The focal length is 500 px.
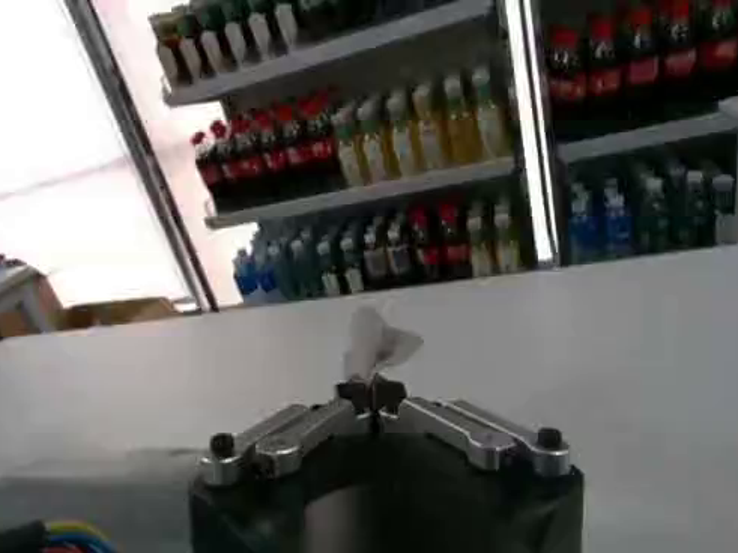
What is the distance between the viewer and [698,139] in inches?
49.55

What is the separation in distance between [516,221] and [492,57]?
1.646ft

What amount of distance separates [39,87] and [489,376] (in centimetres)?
250.4

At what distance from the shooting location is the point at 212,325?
624 millimetres

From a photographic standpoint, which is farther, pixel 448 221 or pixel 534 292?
pixel 448 221

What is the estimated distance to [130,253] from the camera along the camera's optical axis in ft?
8.010

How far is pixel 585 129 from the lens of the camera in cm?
114.9

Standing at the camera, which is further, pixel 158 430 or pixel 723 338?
pixel 158 430

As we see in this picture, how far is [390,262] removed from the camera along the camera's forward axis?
1.381 meters

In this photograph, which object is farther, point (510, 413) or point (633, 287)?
point (633, 287)

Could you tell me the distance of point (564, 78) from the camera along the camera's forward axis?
1.107 m

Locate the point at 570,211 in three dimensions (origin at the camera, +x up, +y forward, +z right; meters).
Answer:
(0.159, 1.228, 0.491)

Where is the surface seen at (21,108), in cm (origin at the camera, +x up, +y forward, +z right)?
(76.2, 221.9, -158.1)

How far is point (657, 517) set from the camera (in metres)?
0.261

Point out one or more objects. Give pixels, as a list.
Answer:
- cloth tuft [378, 344]

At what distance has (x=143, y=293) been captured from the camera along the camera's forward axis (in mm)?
2538

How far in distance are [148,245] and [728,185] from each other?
226.3 cm

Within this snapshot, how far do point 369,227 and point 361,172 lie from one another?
0.215 m
